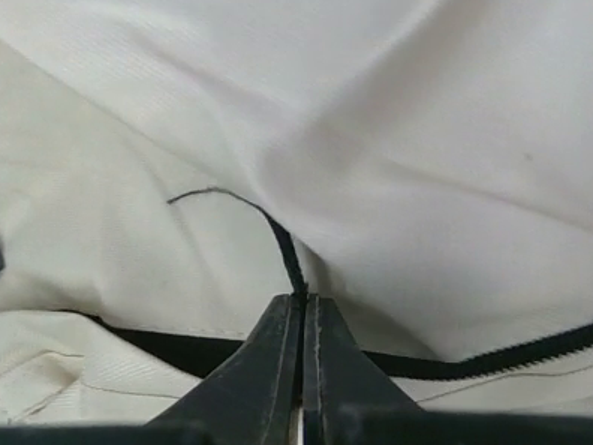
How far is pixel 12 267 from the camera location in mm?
183

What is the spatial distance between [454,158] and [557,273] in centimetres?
4.2

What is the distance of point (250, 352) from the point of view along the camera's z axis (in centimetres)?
10.7

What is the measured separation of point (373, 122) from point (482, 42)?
0.033 metres

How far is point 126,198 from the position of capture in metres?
0.171

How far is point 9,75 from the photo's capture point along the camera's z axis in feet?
0.557

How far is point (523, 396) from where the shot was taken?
0.181m

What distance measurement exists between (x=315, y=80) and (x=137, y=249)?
0.065 meters

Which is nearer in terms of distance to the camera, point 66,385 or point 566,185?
point 566,185

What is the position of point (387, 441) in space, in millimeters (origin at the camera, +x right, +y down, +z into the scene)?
(5, 12, 34)

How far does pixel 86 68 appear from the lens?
0.537 ft

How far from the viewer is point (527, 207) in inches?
6.44

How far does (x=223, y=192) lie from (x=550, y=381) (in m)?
0.105

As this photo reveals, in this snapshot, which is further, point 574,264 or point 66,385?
point 66,385

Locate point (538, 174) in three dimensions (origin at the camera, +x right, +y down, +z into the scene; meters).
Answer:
(0.061, -0.012, 0.162)

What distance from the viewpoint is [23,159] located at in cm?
17.5

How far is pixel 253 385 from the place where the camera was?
92 mm

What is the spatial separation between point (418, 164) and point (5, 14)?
0.365ft

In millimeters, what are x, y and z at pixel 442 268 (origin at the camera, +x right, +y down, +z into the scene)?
(38, 12, 168)

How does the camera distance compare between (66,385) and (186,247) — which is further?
(66,385)

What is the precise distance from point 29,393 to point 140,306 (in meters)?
0.053
